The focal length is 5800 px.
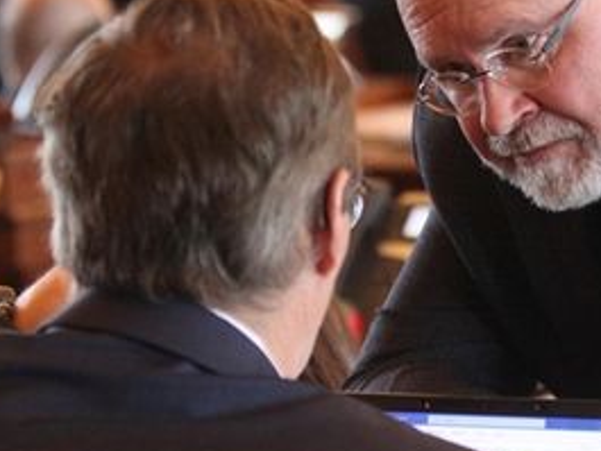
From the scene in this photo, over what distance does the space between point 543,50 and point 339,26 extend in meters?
6.14

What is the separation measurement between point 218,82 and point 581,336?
68.1 inches

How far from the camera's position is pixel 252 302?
3.43 meters

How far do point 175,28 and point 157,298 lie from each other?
0.53ft

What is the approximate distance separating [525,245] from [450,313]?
13cm

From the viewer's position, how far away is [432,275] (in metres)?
5.11

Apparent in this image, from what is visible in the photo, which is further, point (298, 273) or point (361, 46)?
point (361, 46)

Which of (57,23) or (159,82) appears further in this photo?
(57,23)

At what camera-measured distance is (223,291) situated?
3.40 meters

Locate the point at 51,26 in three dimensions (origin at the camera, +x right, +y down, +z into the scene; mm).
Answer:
(-455, -364, 10601)

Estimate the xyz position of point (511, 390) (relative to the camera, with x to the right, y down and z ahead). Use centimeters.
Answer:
(19, 15, 510)

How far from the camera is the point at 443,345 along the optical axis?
198 inches

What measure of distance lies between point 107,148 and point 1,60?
8467 mm

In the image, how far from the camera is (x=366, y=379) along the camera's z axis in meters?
4.95

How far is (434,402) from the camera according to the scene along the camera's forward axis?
13.6ft

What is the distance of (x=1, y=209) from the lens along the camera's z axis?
944cm

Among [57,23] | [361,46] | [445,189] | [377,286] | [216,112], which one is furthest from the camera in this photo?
[361,46]

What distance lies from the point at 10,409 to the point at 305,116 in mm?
240

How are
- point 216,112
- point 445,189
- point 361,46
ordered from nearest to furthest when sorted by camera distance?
point 216,112 → point 445,189 → point 361,46

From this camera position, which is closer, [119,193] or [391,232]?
[119,193]

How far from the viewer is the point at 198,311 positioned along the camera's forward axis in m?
3.39

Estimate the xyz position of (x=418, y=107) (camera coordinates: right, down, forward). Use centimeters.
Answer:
(10, -10, 506)

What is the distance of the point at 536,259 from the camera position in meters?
4.96
